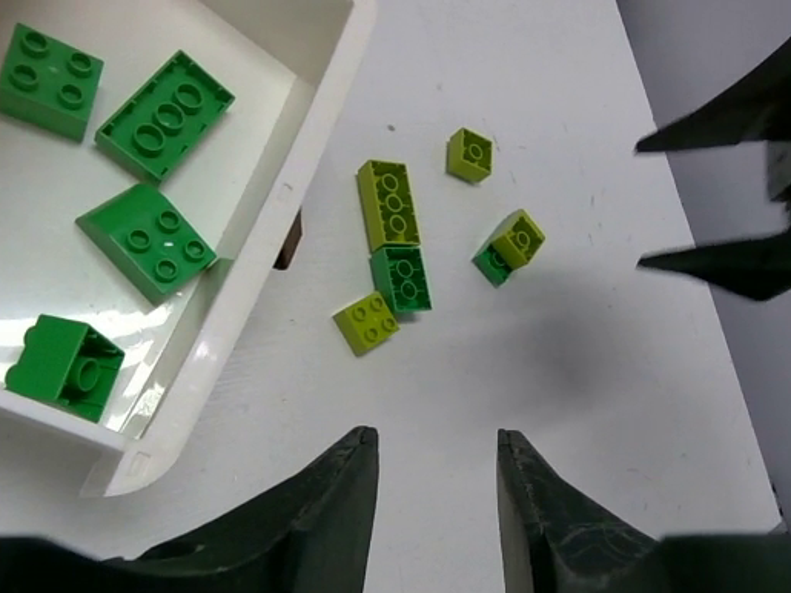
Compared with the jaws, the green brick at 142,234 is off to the left.
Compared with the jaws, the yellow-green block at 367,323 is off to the left.
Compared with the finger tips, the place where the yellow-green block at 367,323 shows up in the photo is higher.
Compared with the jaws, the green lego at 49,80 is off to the left.
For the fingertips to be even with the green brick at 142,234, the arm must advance 12cm.
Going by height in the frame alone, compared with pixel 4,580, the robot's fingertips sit higher.
